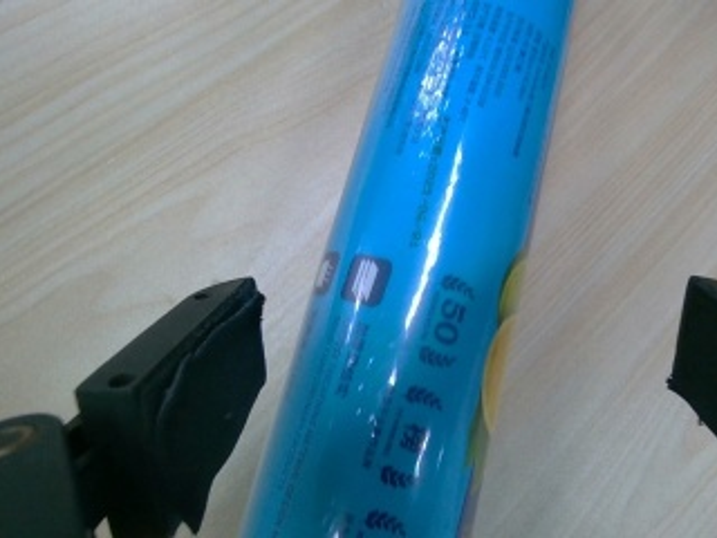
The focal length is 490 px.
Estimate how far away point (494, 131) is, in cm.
12.1
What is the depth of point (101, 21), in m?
0.17
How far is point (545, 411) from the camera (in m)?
0.17
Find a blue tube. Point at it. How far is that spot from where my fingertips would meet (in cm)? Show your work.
Where the fingertips would meet: pixel (462, 301), depth ≈ 11.4 cm
Blue tube: pixel (373, 462), depth ≈ 10.2 cm
Forward = object depth - fingertip depth = 10.2 - 11.4 = -1.2 cm
Right of the fingertips ≈ -2.0 cm
Down from the fingertips ≈ 3.3 cm
Distance = √(forward² + right² + down²) = √((-1.2)² + (-2.0)² + 3.3²) = 4.0 cm
